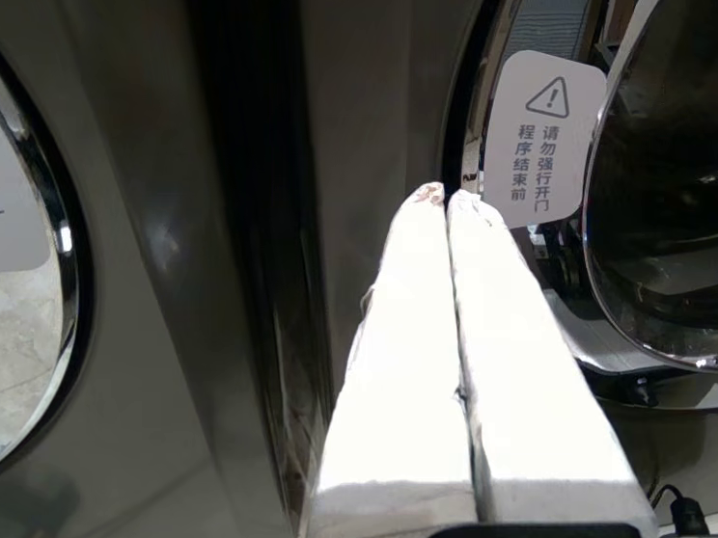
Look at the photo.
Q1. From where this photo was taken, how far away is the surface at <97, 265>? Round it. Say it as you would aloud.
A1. Fourteen inches

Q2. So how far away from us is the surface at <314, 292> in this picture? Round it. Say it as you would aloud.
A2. Seventeen inches

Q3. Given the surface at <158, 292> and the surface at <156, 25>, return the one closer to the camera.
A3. The surface at <156, 25>

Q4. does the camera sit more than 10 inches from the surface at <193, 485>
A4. Yes

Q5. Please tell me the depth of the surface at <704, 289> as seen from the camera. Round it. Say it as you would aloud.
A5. Seventeen inches

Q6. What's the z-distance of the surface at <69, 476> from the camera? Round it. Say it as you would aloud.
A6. Nineteen inches

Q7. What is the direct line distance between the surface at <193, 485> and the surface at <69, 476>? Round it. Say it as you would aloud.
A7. Four inches

